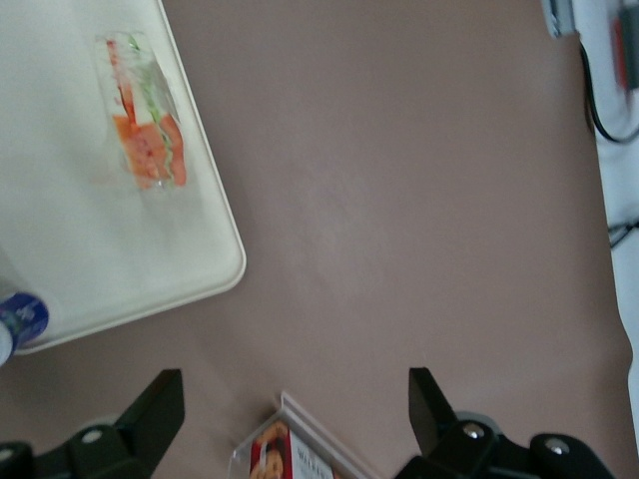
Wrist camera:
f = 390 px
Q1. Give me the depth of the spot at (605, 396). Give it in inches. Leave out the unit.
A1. 20.8

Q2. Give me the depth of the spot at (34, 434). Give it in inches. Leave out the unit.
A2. 16.1

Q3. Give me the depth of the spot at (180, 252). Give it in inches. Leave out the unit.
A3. 15.9

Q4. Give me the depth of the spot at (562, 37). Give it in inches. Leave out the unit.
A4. 17.3

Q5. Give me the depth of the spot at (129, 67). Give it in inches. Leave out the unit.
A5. 14.6

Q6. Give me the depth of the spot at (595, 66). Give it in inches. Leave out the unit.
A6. 17.6

